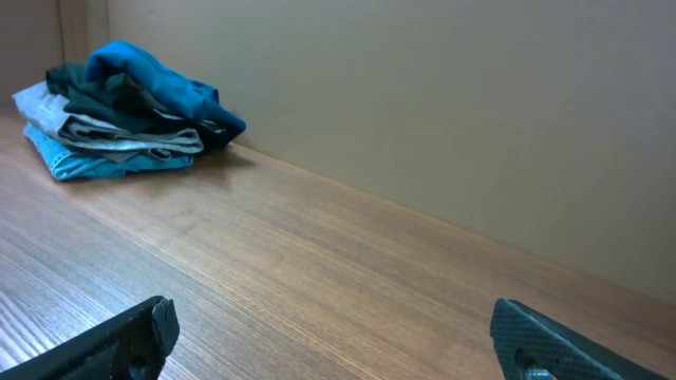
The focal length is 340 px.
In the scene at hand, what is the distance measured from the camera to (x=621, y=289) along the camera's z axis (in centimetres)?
50.4

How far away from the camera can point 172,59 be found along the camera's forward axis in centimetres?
79.3

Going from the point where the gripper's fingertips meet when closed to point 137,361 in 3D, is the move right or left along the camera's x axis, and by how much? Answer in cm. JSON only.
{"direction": "left", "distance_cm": 4.6}

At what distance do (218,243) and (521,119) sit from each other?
0.467m

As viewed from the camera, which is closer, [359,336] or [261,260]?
[359,336]

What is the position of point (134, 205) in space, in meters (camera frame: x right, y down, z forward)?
(-0.279, 0.023, 0.475)

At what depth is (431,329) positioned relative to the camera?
363 mm

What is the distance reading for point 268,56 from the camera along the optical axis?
673 millimetres

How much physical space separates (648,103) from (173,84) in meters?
0.691

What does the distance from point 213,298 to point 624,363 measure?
34.6 centimetres

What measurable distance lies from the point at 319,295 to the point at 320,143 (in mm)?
367

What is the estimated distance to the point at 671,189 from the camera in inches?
17.98

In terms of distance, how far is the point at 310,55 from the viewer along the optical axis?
2.079 feet

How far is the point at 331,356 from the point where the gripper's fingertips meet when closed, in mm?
245

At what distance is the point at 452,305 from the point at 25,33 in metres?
1.006

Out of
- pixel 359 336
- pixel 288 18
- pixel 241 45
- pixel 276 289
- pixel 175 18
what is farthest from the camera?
pixel 175 18

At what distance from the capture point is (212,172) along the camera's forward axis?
619mm

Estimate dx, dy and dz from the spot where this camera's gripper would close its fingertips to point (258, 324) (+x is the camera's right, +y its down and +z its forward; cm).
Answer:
(-7.3, 9.5, 23.2)

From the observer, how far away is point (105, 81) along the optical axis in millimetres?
531

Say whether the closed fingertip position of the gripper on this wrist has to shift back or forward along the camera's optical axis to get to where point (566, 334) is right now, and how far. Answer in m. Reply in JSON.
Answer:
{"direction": "back", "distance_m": 0.023}

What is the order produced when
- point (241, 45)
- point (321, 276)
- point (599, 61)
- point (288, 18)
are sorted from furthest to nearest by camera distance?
point (241, 45) → point (288, 18) → point (599, 61) → point (321, 276)

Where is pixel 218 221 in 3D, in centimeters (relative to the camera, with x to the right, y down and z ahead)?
(-16.3, 4.5, 47.7)

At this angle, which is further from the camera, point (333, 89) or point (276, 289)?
point (333, 89)

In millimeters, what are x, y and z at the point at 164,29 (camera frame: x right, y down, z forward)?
(-389, -365, 776)

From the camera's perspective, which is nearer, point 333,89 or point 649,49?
point 649,49

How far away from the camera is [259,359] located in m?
0.294

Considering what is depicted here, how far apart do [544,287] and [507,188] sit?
15.9cm
